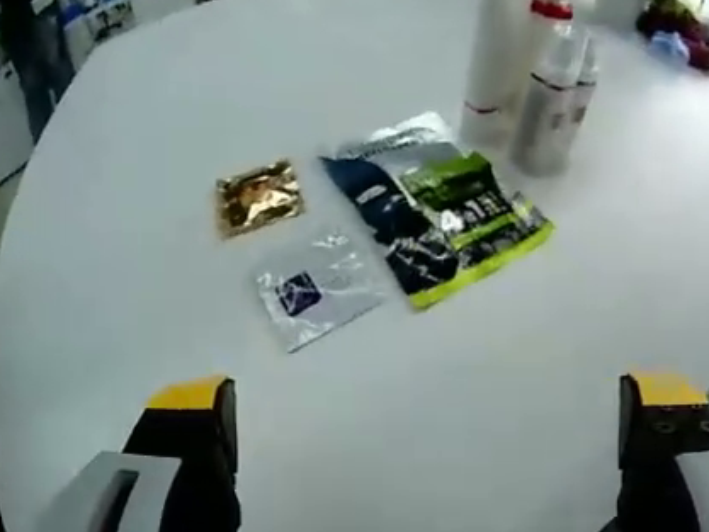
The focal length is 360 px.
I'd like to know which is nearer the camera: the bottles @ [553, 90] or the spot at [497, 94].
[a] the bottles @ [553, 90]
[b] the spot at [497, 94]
a
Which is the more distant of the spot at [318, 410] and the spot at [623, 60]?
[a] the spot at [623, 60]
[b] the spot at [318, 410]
a
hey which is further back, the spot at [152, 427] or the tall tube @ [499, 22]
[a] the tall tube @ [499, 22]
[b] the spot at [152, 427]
a
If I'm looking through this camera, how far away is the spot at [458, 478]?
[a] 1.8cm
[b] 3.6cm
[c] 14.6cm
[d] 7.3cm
c
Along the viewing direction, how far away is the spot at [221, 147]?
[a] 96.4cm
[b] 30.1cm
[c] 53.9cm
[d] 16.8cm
b
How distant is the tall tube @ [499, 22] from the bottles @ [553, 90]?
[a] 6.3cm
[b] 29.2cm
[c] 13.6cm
a
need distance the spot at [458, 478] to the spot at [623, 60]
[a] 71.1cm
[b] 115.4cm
a
